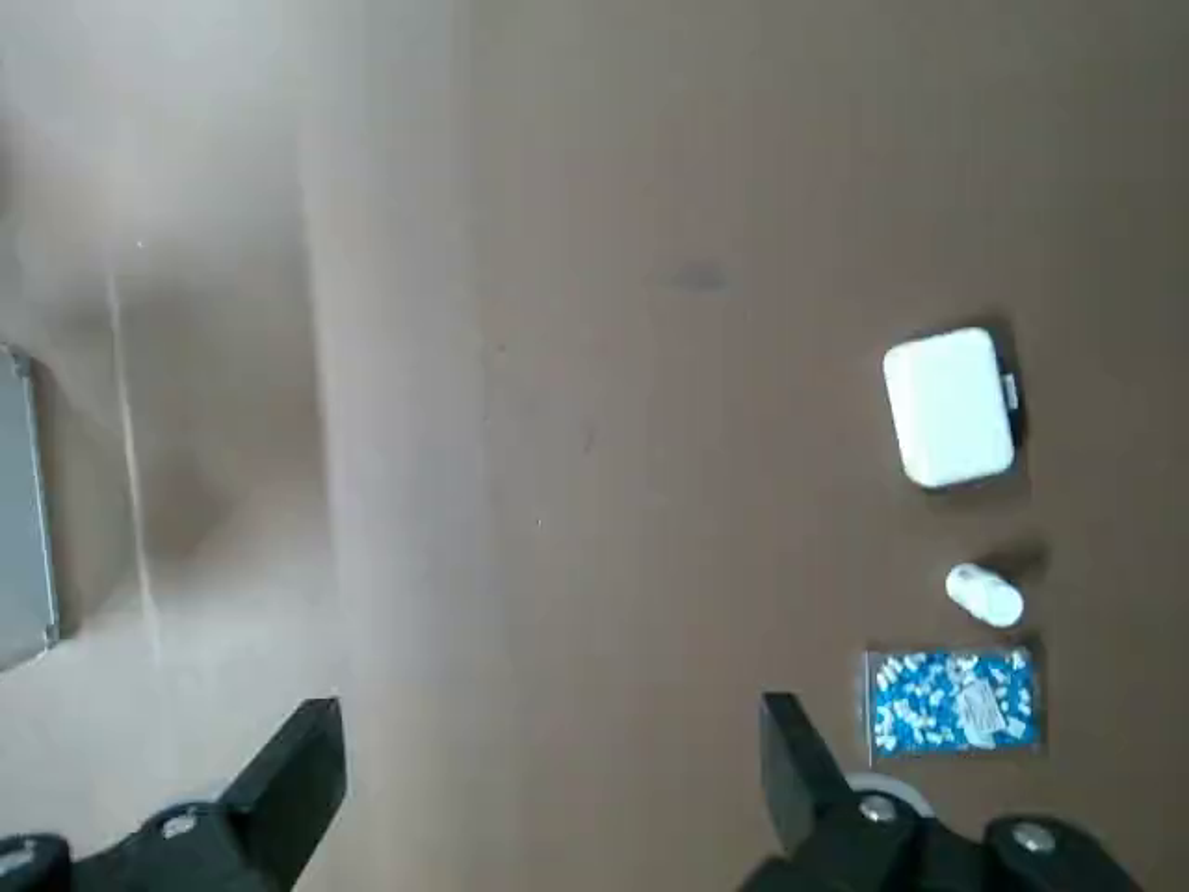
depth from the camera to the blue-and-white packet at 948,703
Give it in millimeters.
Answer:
565
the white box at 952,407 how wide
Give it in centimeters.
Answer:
10.7
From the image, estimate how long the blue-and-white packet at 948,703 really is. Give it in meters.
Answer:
0.140
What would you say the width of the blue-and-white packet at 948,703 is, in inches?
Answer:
3.3
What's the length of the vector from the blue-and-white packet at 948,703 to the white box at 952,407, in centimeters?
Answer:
23.6
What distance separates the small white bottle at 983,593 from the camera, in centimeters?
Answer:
52.1
